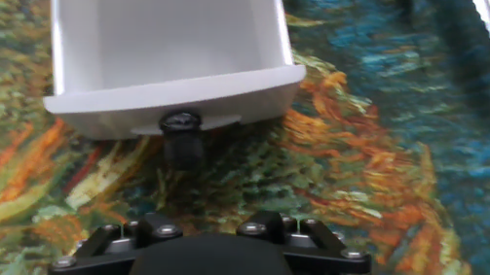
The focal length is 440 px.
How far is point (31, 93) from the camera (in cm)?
37.9
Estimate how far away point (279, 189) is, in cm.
34.8
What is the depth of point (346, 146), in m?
0.358
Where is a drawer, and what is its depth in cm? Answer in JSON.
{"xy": [166, 13], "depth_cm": 39.8}
